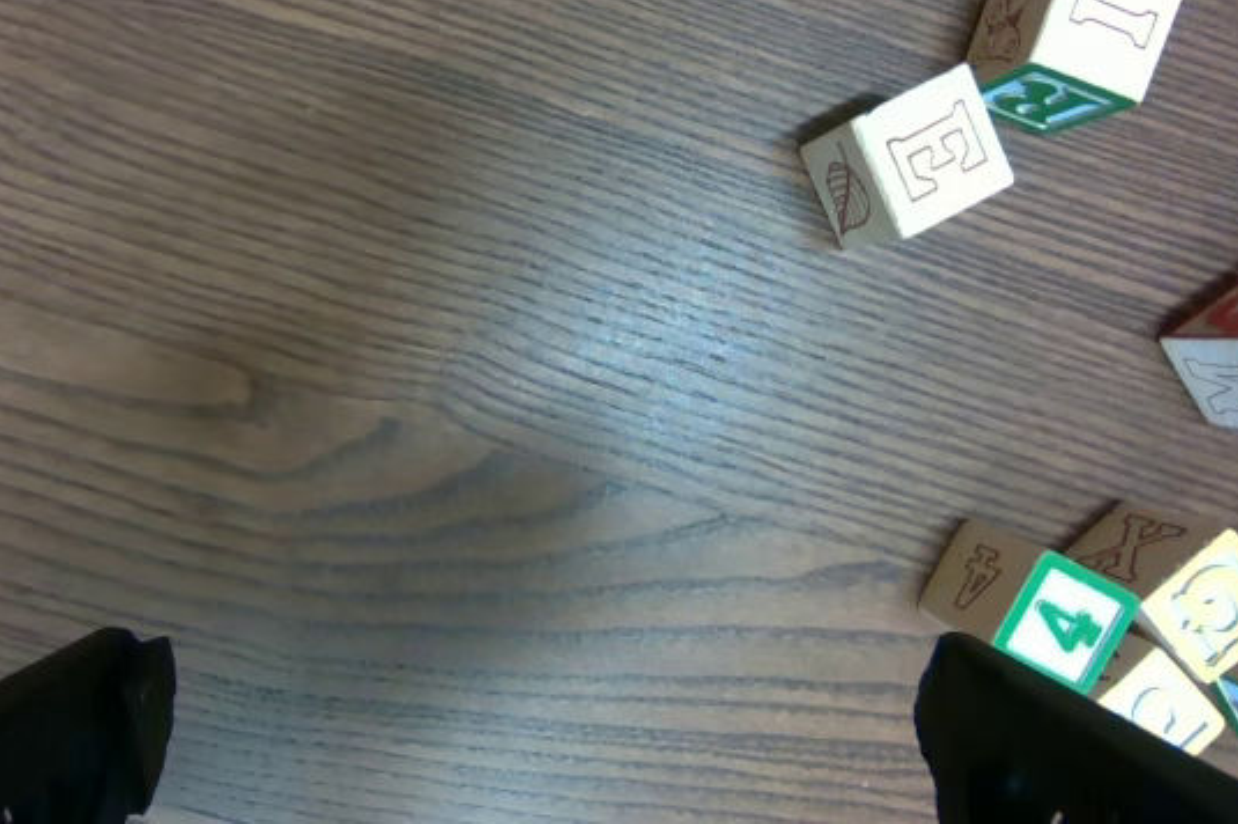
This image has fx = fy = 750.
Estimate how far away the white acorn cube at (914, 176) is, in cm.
17.3
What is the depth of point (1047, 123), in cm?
19.8
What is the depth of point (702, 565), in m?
0.209
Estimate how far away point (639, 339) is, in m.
0.202
